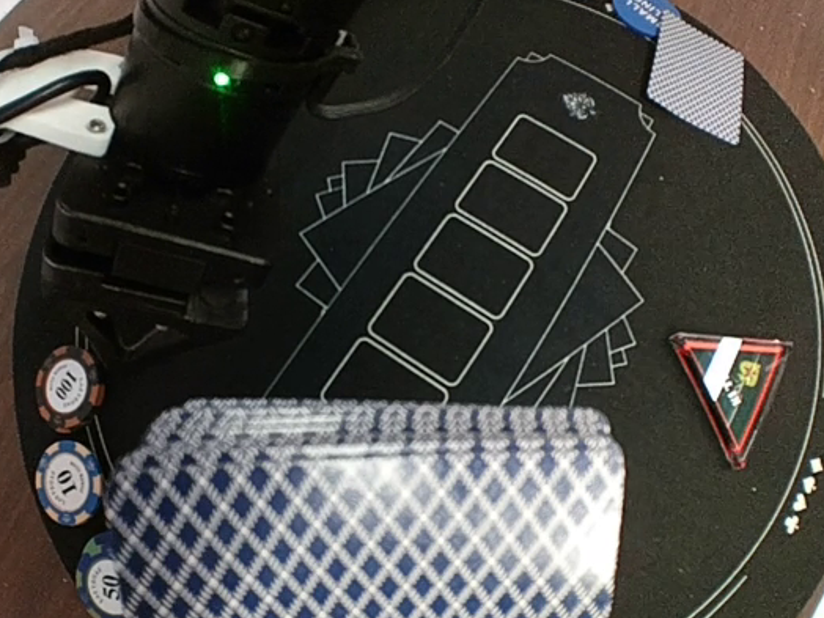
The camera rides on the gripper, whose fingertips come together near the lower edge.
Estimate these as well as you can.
Prompt: Along the approach direction, how far is the triangle past the fingertips? No need to be exact. Answer in a sentence.
Response: The triangle lies ahead of the gripper tips, along the gripper axis, by 5 inches.

Prompt: Looking at the image, how far left or right of the fingertips is the triangle? No need to be exact. Answer in a sentence.
Response: Measured sideways from the fingers, the position of the triangle is 6 inches right.

